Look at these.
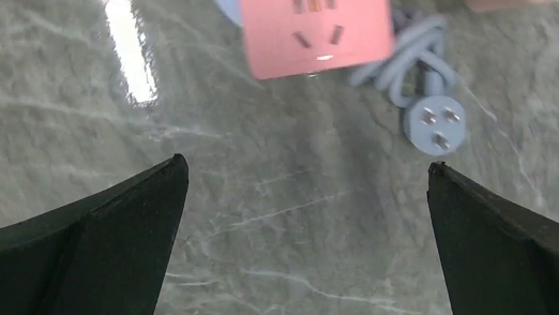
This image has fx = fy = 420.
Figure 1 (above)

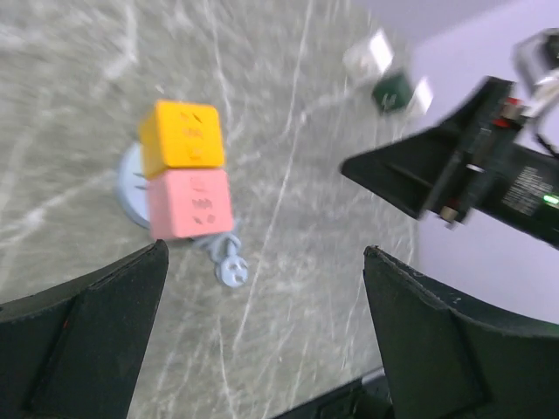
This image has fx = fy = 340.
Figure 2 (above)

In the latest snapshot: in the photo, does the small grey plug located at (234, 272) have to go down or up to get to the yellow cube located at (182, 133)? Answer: up
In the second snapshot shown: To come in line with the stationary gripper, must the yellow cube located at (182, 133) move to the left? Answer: nope
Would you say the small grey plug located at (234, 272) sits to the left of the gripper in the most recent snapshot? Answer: yep
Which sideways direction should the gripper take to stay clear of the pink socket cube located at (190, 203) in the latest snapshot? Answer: right
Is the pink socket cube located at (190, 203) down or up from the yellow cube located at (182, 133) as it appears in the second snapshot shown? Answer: down
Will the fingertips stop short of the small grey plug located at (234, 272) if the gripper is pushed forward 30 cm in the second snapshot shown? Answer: nope
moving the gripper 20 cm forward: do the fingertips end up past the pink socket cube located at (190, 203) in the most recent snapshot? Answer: yep
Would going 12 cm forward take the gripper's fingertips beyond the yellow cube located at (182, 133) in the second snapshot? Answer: nope
